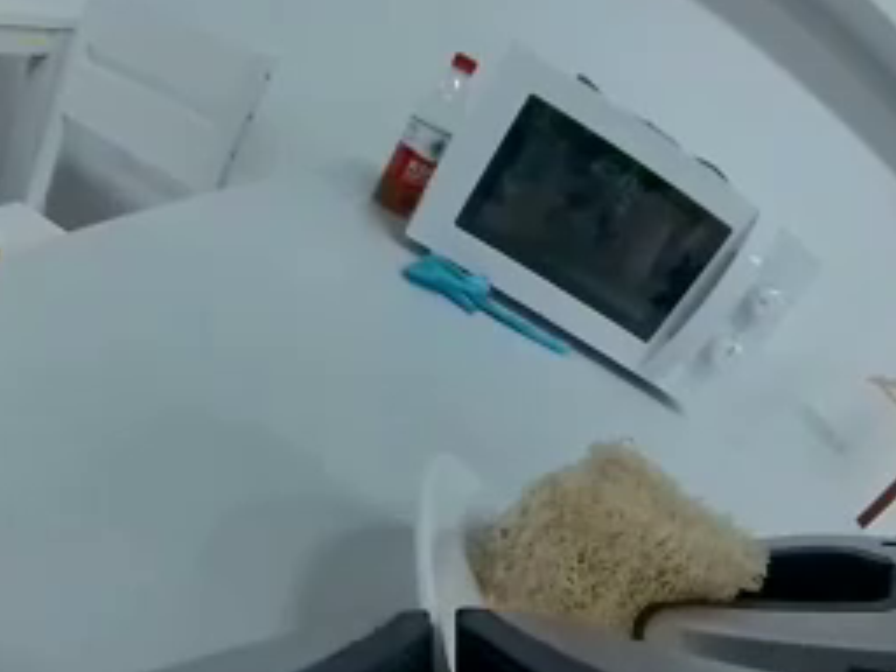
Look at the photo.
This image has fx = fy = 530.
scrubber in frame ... True
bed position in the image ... Bed not visible
